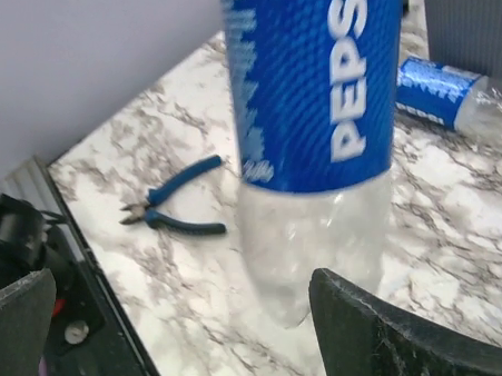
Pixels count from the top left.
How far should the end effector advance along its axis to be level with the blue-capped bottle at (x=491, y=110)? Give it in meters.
About 0.264 m.
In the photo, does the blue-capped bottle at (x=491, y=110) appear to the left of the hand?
no
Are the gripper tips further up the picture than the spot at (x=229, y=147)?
No.
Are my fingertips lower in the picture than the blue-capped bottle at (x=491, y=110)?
Yes.
